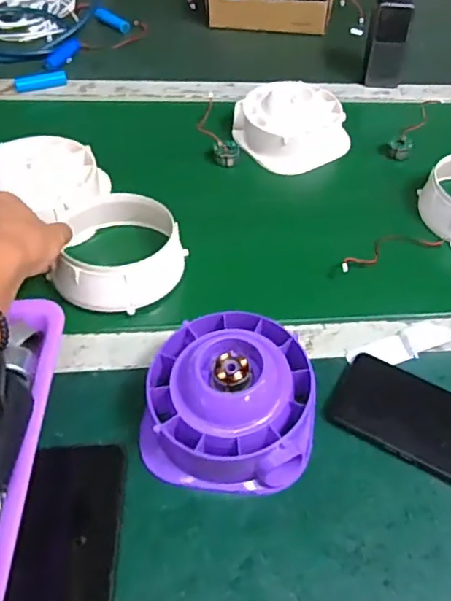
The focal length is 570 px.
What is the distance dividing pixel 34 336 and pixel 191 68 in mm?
547

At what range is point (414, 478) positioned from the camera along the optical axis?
45.5 cm

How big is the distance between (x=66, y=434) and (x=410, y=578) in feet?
0.935

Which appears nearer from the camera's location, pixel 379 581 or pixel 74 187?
pixel 379 581

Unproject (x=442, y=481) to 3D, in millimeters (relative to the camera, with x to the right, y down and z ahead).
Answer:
(174, 140, 452)

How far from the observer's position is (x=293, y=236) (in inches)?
30.41

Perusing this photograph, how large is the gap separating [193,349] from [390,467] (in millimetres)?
184

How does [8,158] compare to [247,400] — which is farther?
[8,158]

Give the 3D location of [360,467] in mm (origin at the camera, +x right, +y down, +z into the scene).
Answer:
(111, 129, 465)

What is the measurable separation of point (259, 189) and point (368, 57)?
0.876 feet

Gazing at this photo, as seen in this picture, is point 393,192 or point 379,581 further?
point 393,192

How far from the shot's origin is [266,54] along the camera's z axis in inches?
35.37

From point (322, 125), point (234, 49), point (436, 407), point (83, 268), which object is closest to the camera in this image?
point (436, 407)

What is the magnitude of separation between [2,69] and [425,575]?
0.803 m

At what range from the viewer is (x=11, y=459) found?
39.8 centimetres

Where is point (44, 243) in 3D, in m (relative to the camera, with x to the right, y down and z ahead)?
(-0.137, -0.049, 0.464)

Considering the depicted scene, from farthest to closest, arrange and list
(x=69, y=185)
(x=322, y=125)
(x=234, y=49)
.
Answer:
(x=234, y=49), (x=322, y=125), (x=69, y=185)

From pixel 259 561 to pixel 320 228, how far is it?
445mm

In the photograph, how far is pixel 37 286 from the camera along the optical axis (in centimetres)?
60.1

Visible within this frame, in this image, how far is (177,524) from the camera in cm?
44.5

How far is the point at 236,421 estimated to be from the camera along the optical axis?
444 millimetres

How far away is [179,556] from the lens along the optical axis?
0.432 metres

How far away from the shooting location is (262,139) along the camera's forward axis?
69.8cm
